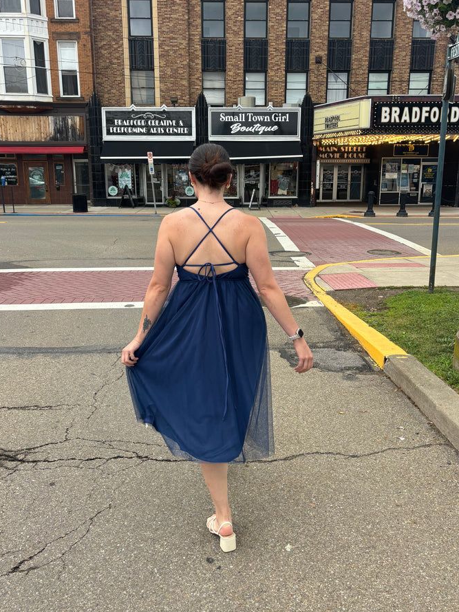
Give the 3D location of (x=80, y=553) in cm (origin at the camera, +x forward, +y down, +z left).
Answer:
(263, 123, 74)

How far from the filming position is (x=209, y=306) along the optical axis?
2.56m

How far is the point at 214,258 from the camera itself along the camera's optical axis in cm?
255

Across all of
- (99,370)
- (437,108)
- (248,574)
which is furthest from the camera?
(437,108)

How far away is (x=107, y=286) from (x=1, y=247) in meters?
5.53

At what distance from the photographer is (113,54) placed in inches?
983

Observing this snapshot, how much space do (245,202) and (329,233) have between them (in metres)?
11.5

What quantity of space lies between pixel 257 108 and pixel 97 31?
838 centimetres

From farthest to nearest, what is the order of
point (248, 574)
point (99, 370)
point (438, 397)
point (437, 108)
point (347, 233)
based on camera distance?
point (437, 108) > point (347, 233) > point (99, 370) > point (438, 397) > point (248, 574)

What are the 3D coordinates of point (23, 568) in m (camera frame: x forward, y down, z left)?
(2.53, 1.25, 0.98)

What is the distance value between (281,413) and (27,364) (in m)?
2.75

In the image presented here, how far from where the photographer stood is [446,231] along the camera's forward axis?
622 inches

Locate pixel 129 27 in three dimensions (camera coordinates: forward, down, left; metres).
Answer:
(24.89, -13.22, 4.73)

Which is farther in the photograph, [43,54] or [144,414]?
[43,54]

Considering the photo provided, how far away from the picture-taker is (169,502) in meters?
3.06

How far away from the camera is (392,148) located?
1044 inches

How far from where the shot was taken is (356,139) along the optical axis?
2456 cm

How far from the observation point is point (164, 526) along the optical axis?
2841mm

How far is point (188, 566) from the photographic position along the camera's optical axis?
2.55 meters

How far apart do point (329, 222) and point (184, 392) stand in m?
17.1

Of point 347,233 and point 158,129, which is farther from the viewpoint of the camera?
point 158,129

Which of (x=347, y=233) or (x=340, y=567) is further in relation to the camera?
(x=347, y=233)

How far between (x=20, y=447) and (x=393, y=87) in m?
26.5
